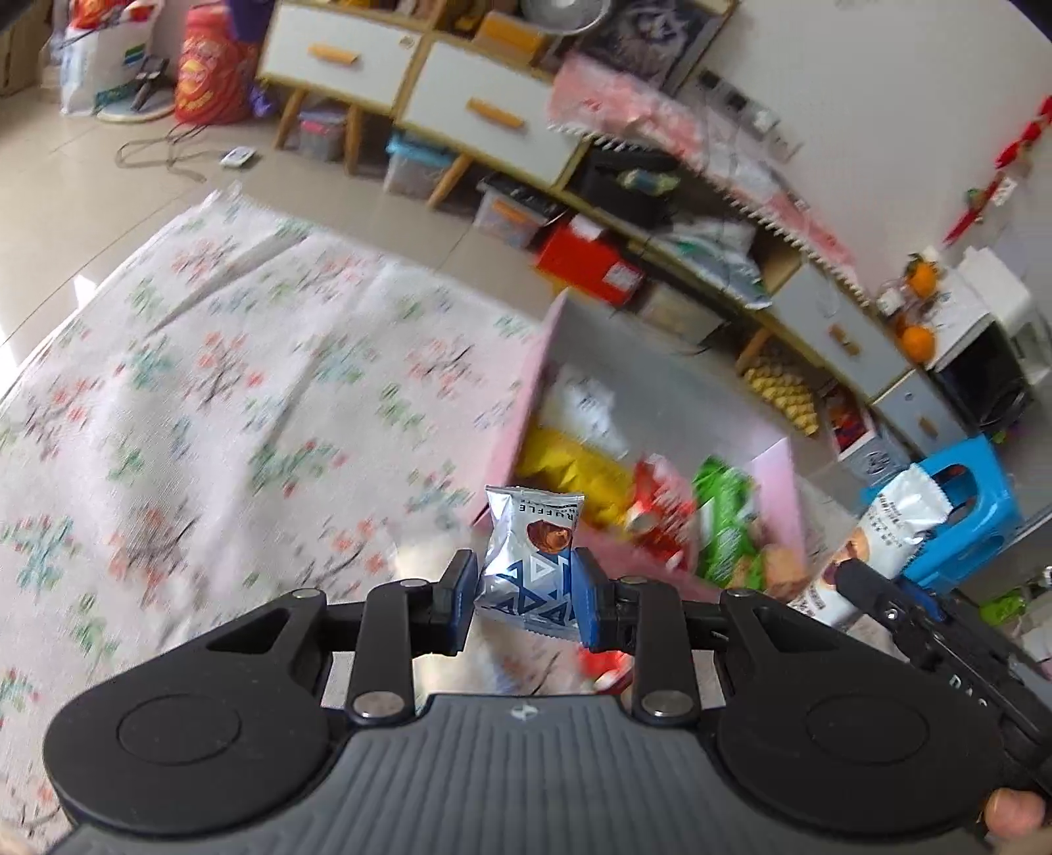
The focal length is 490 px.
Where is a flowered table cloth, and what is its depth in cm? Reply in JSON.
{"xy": [271, 402], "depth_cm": 25.0}
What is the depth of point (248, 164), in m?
0.85
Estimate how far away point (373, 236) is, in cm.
88.5
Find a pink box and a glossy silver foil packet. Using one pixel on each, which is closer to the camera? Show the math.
Pink box: at (677, 411), depth: about 41.0 cm
Glossy silver foil packet: at (524, 586), depth: about 14.1 cm
Comparison: 14.1 < 41.0
Closer: glossy silver foil packet
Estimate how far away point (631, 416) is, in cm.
38.1
